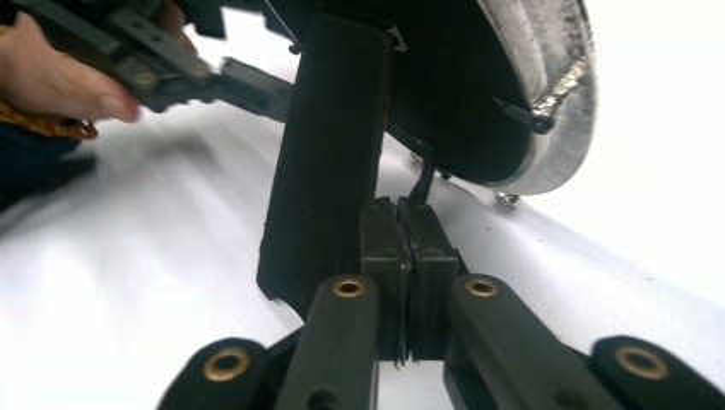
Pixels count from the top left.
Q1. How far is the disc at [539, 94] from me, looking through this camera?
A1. That's 9 cm.

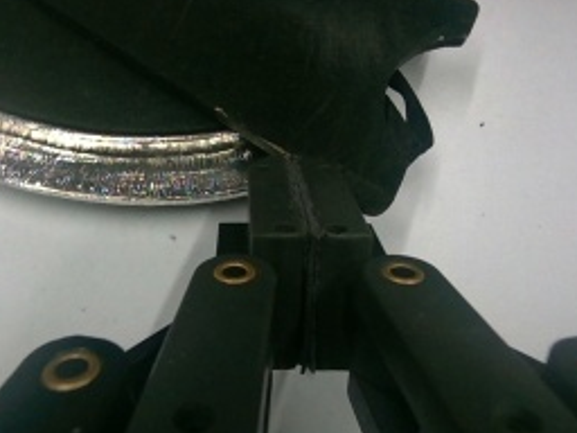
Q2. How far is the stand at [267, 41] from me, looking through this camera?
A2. That's 11 cm.

